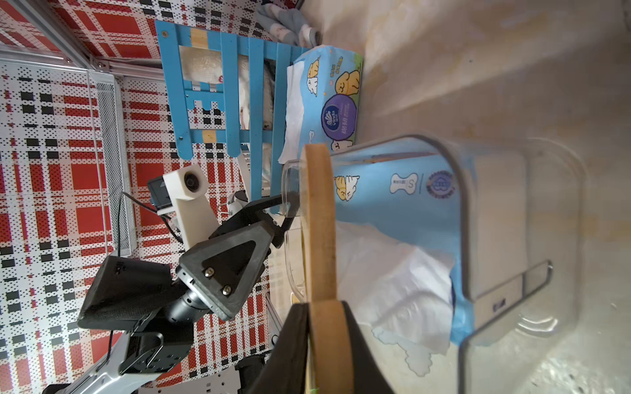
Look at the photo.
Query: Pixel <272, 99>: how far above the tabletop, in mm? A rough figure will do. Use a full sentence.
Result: Measured up from the tabletop, pixel <272, 99> is at 69 mm.
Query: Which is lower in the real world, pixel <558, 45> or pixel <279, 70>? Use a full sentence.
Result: Of pixel <558, 45> and pixel <279, 70>, pixel <558, 45> is lower.
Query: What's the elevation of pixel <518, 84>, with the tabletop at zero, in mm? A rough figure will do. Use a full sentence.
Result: Relative to the tabletop, the height of pixel <518, 84> is 0 mm.
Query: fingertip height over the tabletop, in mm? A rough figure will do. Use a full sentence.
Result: The tool tip's height over the tabletop is 137 mm.
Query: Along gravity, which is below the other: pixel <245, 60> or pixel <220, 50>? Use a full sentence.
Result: The one that's lower is pixel <245, 60>.
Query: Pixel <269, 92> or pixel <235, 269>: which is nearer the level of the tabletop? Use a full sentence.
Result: Of pixel <269, 92> and pixel <235, 269>, pixel <269, 92> is lower.
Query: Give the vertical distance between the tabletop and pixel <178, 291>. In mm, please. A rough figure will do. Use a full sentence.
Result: Measured up from the tabletop, pixel <178, 291> is at 214 mm.
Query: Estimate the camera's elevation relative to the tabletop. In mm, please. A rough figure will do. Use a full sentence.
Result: The camera is 176 mm above the tabletop.
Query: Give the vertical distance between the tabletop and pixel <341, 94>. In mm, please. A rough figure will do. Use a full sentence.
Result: Pixel <341, 94> is 29 mm above the tabletop.
